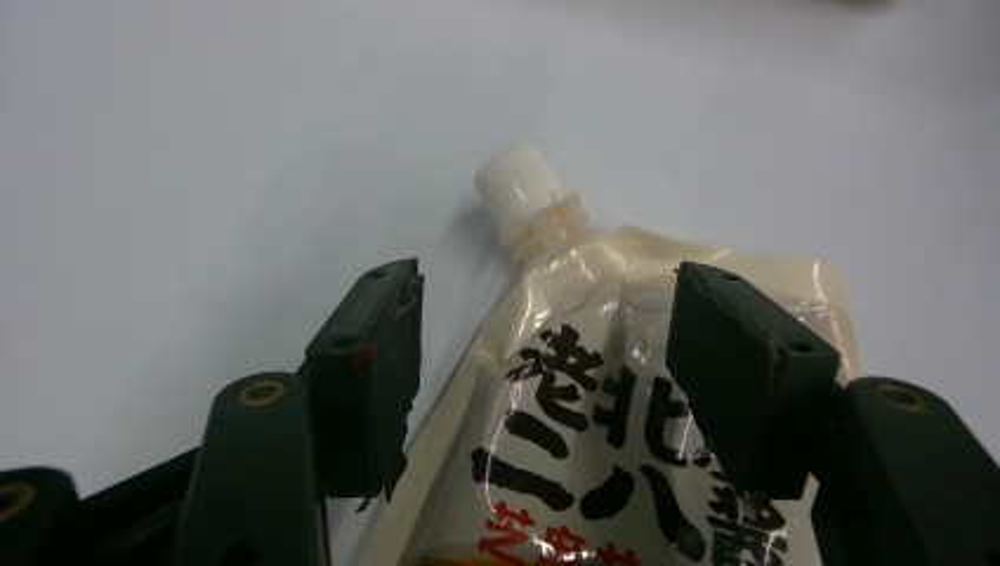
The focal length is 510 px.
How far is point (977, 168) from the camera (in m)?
0.141
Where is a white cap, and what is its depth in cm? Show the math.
Location: (520, 182)
Edge pixels: (489, 206), (548, 166)
Size in the image = sqrt((548 - 489)^2 + (206 - 166)^2) = 71 px
True size: about 1.6 cm
Depth = focal length * true size / size in the image = 510 * 1.6 / 71 = 11.5 cm
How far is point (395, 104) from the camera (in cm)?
14.9
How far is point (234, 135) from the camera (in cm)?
14.4
